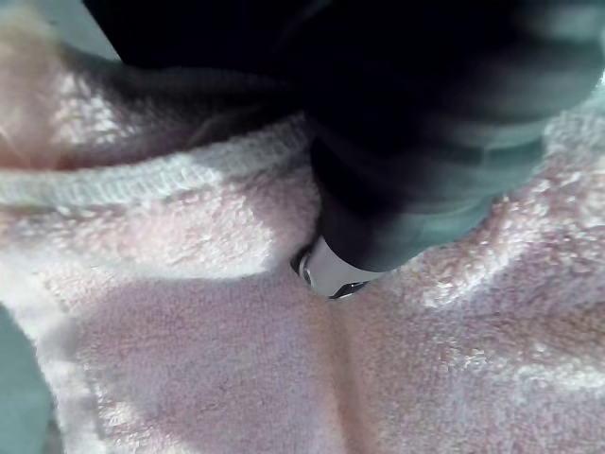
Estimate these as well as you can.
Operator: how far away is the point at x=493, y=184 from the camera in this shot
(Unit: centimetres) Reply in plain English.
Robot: In camera coordinates, the point at x=493, y=184 has a depth of 7.2 cm.
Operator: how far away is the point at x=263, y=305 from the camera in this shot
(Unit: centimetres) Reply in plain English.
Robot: In camera coordinates, the point at x=263, y=305 has a depth of 12.9 cm.
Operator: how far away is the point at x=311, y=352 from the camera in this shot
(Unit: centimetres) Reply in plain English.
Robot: In camera coordinates, the point at x=311, y=352 has a depth of 13.0 cm.
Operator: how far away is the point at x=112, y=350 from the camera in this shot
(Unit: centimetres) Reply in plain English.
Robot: In camera coordinates, the point at x=112, y=350 has a depth of 13.0 cm.
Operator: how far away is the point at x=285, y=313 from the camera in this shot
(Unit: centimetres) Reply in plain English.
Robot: In camera coordinates, the point at x=285, y=313 has a depth of 13.0 cm.
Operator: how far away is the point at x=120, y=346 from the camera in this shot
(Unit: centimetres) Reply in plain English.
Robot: In camera coordinates, the point at x=120, y=346 has a depth of 12.9 cm.
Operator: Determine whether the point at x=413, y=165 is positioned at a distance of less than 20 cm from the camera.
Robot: Yep
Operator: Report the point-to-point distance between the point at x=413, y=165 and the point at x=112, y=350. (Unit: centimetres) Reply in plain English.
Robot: From the point at x=413, y=165 to the point at x=112, y=350 it is 14.7 cm.
